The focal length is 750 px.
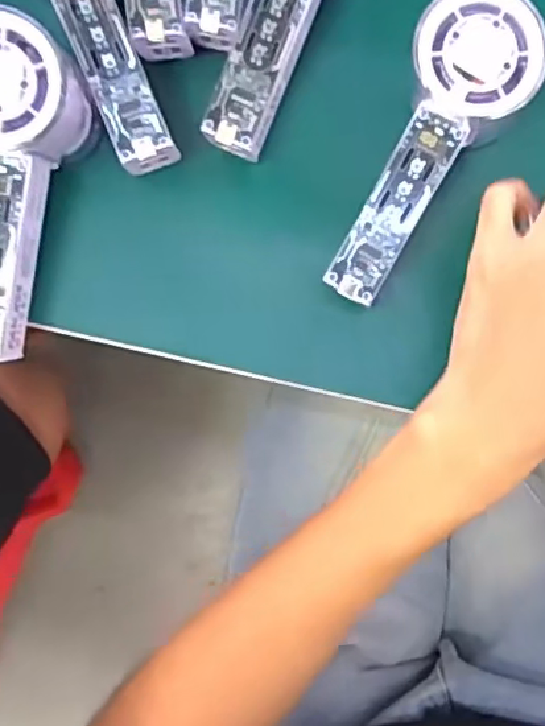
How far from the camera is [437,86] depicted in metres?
0.330

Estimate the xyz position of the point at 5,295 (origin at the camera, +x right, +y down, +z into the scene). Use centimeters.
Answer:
(-12.1, -3.1, 36.7)

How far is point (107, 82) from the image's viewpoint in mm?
358

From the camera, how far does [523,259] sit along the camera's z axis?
300 mm

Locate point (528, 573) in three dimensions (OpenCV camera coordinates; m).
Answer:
(0.177, 0.146, 0.498)

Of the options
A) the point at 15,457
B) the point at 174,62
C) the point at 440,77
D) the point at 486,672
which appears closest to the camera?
the point at 440,77

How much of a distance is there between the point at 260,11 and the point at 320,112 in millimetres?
58

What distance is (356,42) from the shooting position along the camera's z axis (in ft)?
1.284

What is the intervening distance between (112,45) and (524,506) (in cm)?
38.1

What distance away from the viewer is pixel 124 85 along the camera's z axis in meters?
0.359

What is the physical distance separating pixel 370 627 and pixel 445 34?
13.65 inches

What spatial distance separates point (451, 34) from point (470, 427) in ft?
0.558

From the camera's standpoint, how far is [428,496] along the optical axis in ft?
1.046

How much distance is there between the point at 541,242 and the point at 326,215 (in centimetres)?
13.3

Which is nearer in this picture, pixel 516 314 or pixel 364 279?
pixel 516 314

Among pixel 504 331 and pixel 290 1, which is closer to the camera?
pixel 504 331

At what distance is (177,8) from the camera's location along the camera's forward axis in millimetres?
364

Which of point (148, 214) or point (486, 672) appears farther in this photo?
point (486, 672)

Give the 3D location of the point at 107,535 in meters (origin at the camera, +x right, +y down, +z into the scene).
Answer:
(-0.269, 0.287, 1.283)

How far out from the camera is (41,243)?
385 mm

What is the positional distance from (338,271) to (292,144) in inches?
3.39

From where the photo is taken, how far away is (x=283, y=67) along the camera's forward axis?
0.357 meters

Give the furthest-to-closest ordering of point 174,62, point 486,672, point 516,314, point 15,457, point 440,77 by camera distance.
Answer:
1. point 15,457
2. point 486,672
3. point 174,62
4. point 440,77
5. point 516,314
